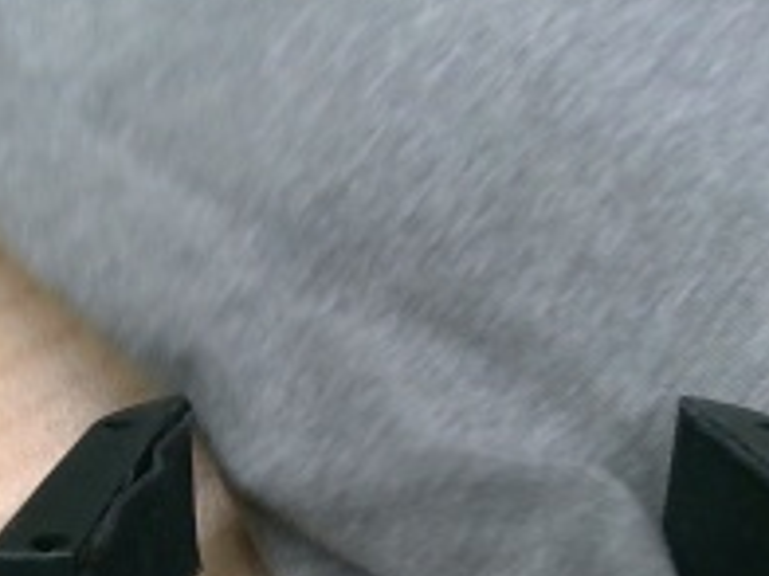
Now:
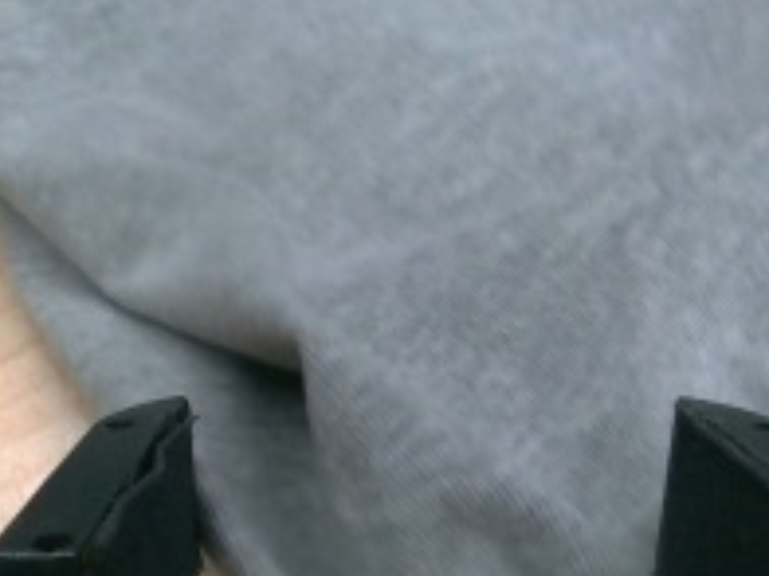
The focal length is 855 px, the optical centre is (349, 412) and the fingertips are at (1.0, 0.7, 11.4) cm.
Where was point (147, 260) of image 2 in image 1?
[123, 284]
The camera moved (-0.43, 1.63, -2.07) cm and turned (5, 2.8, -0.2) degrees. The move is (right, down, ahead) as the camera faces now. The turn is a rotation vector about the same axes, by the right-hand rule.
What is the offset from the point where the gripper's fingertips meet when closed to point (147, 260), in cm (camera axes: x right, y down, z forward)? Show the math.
In image 1: (123, 284)
Lens distortion: small
With the camera's turn undone = (123, 284) rotated by (-5, -2.8, 0.2) degrees = (80, 357)
Shift in y = 357 − 260 = 97 px
Pixels from centre = 357 − 412 = -55 px
Depth = (focal length × move down − pixels from centre × move ahead) / shift = (855 × 1.63 − (-55) × (-2.07)) / 97 = (1393.65 − 113.85) / 97 = 1279.8 / 97 = 13.2 cm
Right of the camera = (x − centre x) × depth / focal length = (147 − 349) × 13.2 / 855 = -3.1 cm
Down from the camera = (y − centre y) × depth / focal length = (260 − 412) × 13.2 / 855 = -2.3 cm
Offset = (right, down, depth) − fingertips = (-3.1, -2.3, 13.2) − (1.0, 0.7, 11.4) = (-4.1, -3.0, 1.8) cm
Between the fingers? no
